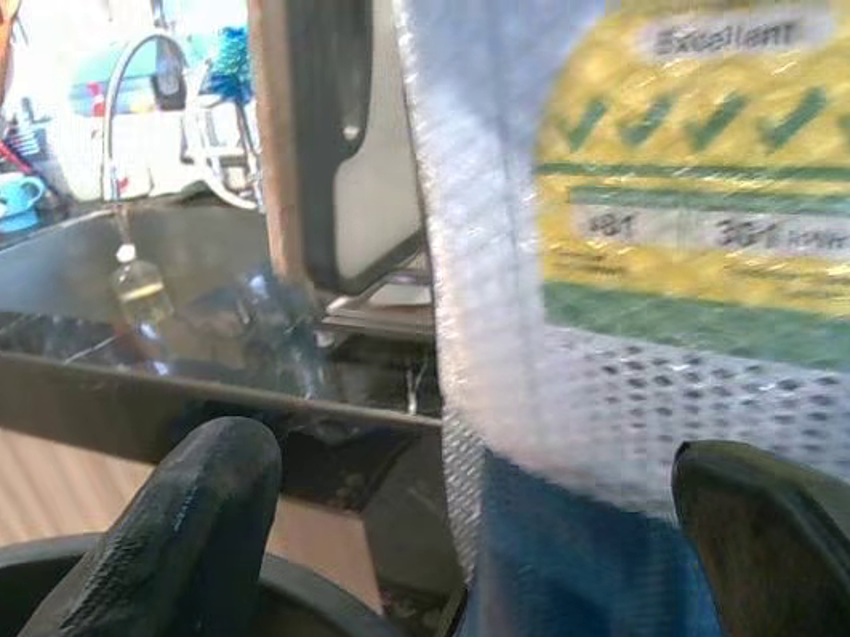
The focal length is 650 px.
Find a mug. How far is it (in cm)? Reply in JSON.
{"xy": [5, 199], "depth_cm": 98.6}
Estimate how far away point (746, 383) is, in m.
0.154
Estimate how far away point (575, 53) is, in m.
0.130
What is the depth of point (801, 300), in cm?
13.2
